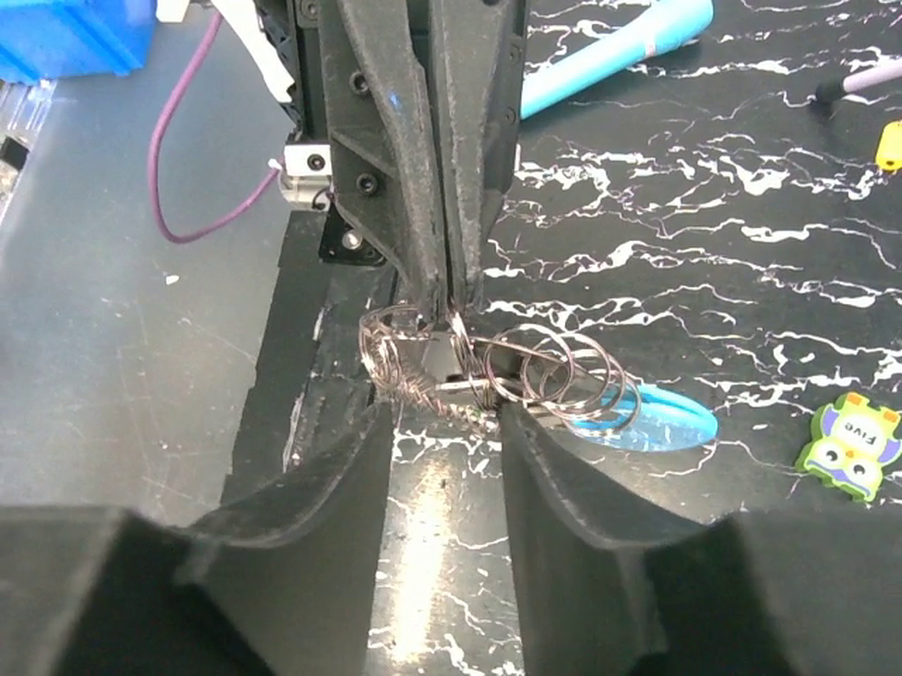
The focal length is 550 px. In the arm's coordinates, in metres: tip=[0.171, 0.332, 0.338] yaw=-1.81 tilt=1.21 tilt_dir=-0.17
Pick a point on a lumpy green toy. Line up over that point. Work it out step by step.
Lumpy green toy: pixel (853, 444)
Going straight down, the gripper lands at: (516, 500)
Error right in the picture ≈ 0.247 m
Error up in the picture ≈ 0.035 m
Picture right, in the arm's axes = (cos(yaw), sin(yaw)) = (cos(-1.81), sin(-1.81)) = (-0.237, -0.972)
Picture up, in the arm's axes = (-sin(yaw), cos(yaw)) = (0.972, -0.237)
Move = error right × picture right + error up × picture up = 0.247 × (-0.237, -0.972) + 0.035 × (0.972, -0.237) = (-0.025, -0.248) m
Target = tip + move = (0.171, 0.332) + (-0.025, -0.248) = (0.146, 0.084) m
Length of the move = √((-0.025)² + (-0.248)²) = 0.249 m
Lined up already (within 0.02 m)? 0.249 ≥ 0.02, so no
